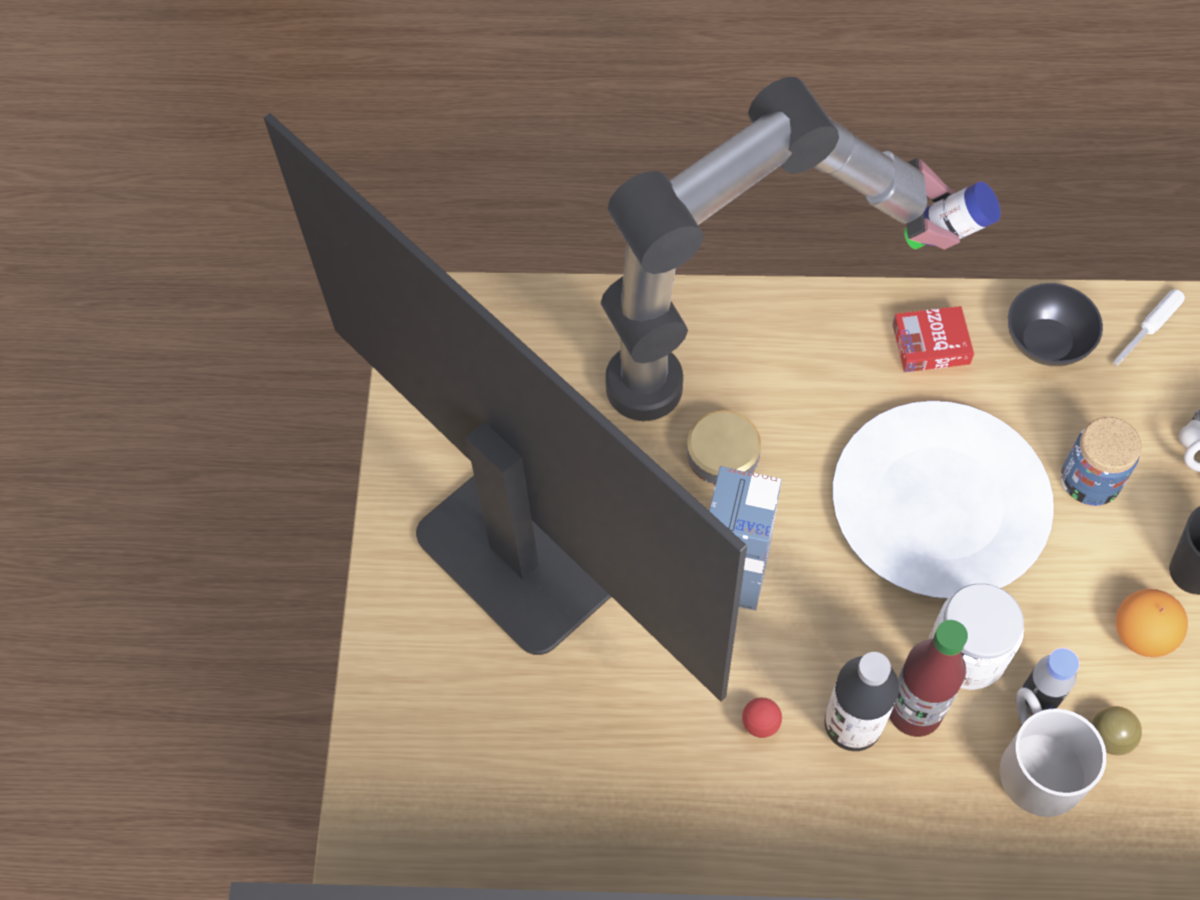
Of the two, point (975, 505) and the bottle at (861, 702), which is closest to the camera? The bottle at (861, 702)
From where this photo was taken, how far away is point (351, 402)? 2.67 meters
distance the ball at (1118, 729) and point (1065, 758) 0.07 meters
Could you check if the mug at (1051, 759) is closer to the camera than 1 meter? Reply YES or NO. NO
Would point (100, 25) be farther from the viewpoint than point (1065, 758)? Reply YES or NO. YES
How far into the scene is the ball at (1118, 729), counting from the camera? 1.63 meters
Tell me the distance from the viewpoint to point (725, 461). 1.80 meters
